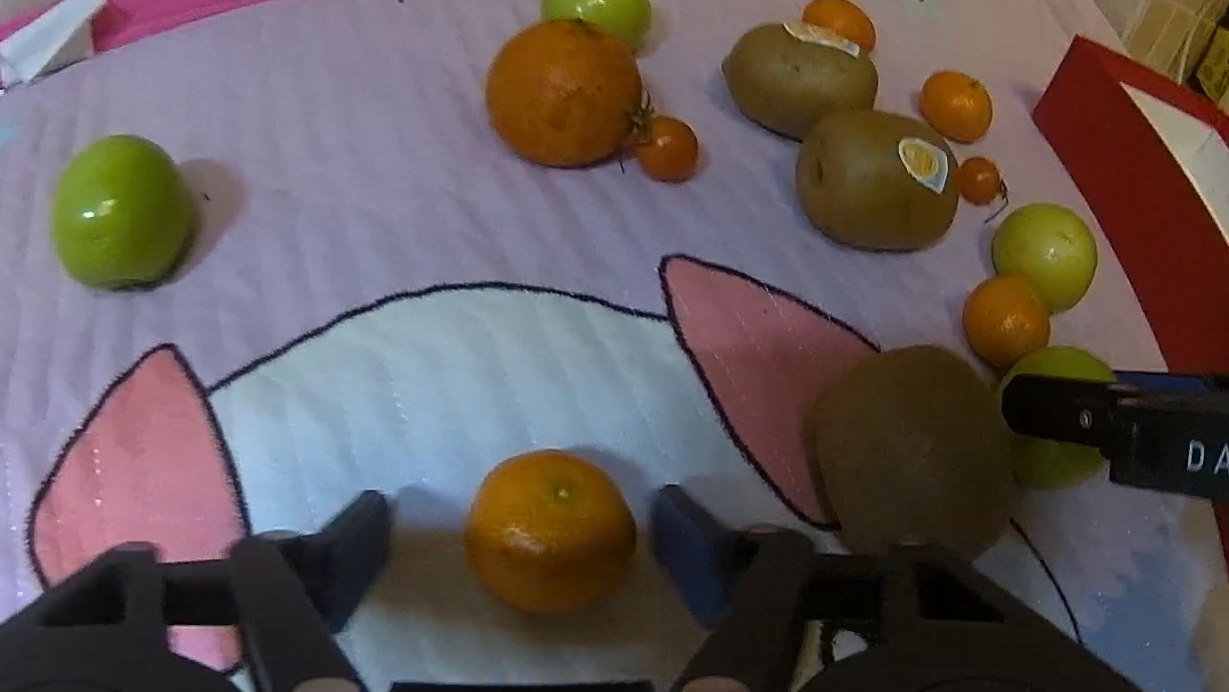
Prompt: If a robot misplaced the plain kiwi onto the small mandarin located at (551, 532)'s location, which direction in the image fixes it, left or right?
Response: right

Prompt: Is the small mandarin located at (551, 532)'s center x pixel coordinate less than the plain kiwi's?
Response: yes

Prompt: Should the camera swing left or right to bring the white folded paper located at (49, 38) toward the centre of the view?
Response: left

